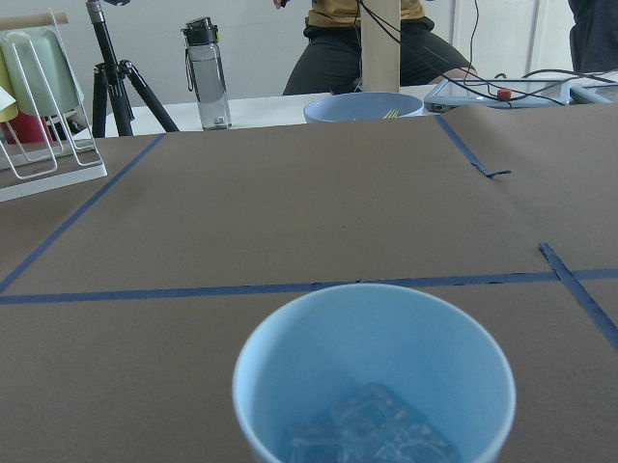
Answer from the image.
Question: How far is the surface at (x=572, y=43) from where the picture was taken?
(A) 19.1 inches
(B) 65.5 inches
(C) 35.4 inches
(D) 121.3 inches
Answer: B

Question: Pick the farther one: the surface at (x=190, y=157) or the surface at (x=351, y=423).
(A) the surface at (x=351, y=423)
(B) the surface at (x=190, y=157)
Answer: B

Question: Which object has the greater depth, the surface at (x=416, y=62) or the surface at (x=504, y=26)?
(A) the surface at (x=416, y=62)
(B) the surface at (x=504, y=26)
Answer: B

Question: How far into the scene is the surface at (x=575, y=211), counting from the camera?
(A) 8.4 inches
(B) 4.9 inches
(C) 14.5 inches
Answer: C

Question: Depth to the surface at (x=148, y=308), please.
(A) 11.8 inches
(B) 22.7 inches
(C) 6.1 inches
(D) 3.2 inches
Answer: A

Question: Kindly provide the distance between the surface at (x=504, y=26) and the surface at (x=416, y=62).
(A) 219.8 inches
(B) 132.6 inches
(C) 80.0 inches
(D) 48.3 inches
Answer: D

